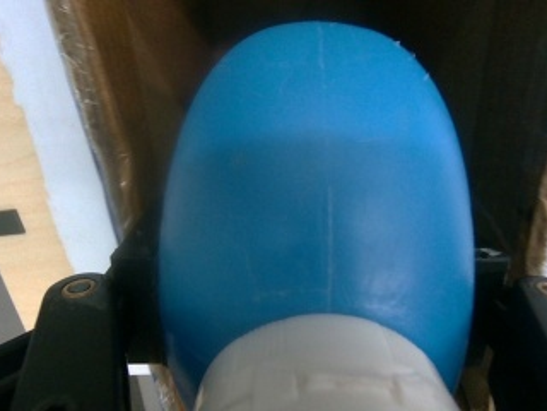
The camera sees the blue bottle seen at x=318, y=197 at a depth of 6 cm.
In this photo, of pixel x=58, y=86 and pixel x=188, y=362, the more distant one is pixel x=58, y=86.
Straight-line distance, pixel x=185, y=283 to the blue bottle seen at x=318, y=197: 3 cm.
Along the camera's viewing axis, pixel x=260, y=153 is 7 cm out.
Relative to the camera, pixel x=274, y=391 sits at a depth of 5 cm.
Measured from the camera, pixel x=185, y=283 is 7 cm away.
